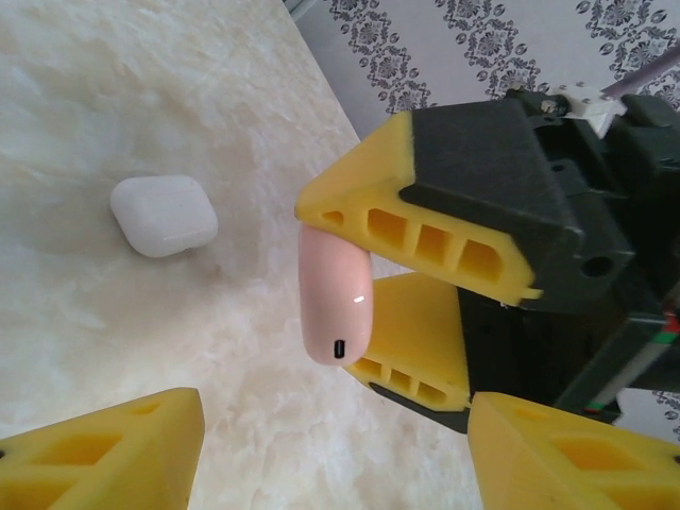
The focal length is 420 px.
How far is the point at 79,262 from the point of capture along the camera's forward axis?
0.193m

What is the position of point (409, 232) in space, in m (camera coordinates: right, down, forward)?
(0.018, -0.006, 0.099)

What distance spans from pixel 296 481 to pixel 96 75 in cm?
26.9

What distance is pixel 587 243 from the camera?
8.4 cm

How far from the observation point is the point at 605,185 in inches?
4.05

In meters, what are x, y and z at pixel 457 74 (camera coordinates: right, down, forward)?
(0.176, -0.260, 0.589)

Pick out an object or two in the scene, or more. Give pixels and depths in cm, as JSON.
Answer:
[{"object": "pink case", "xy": [333, 303], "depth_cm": 10.9}, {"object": "white case", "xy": [165, 216], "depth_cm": 22.1}]

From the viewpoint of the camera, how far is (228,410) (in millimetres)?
223

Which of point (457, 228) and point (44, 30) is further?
point (44, 30)

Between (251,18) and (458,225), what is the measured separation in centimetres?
49.1

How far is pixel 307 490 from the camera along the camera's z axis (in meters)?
0.240

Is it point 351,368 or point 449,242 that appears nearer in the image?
point 449,242

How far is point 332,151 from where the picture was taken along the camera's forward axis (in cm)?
49.6

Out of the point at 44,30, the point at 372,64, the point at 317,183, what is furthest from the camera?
the point at 372,64

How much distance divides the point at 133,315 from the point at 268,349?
9.0cm

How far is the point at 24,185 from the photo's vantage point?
18.9 cm

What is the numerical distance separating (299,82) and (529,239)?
1.579 ft

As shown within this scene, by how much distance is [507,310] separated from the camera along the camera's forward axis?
0.157 meters
